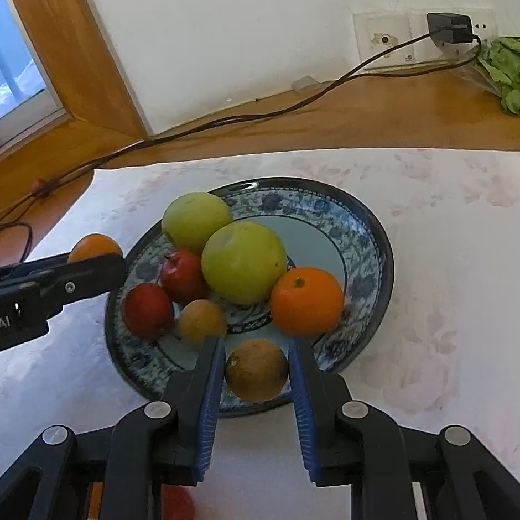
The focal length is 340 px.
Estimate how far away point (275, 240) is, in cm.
17.7
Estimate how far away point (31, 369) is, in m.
0.207
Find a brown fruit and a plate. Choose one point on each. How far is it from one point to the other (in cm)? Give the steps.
Brown fruit: pixel (256, 369), depth: about 11.5 cm
Plate: pixel (360, 241), depth: about 19.6 cm
Gap in the image plane: about 7.8 cm
Depth gap = 19.6 - 11.5 = 8.1 cm
Straight-line distance = sqrt(gap in the image plane^2 + depth gap^2) = sqrt(7.8^2 + 8.1^2) = 11.2 cm
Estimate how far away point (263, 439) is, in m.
0.144
